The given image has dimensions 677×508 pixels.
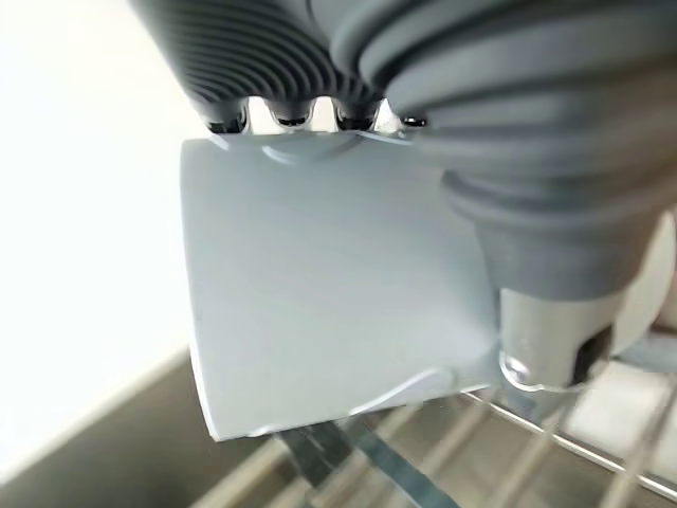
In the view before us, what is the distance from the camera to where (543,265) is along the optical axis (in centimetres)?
6.0

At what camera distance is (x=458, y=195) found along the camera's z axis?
0.199 ft

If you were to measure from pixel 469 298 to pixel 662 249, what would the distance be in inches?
2.18

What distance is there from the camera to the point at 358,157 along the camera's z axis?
0.080 m

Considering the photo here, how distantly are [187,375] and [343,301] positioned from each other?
25.5 centimetres

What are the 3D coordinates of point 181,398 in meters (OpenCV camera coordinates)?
(-0.131, 0.101, 0.265)

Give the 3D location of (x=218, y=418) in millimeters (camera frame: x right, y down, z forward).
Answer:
(-26, 31, 69)

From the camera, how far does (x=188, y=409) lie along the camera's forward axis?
10.33 inches

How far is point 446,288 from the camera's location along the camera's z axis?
75mm

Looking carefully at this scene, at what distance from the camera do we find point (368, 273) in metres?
0.073

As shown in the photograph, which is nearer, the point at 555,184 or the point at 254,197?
the point at 555,184

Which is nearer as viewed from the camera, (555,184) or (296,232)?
(555,184)

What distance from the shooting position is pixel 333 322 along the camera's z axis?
7.2cm

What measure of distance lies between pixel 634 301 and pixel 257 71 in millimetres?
111

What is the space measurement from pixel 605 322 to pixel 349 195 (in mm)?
58

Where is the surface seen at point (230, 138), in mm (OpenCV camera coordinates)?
(-29, -33, 82)

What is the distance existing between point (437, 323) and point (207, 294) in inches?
1.98

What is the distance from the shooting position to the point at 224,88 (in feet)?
0.269

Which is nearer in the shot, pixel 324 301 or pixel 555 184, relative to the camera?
pixel 555 184

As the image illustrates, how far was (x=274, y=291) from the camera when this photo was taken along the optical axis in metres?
0.070

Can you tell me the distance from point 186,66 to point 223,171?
0.075ft
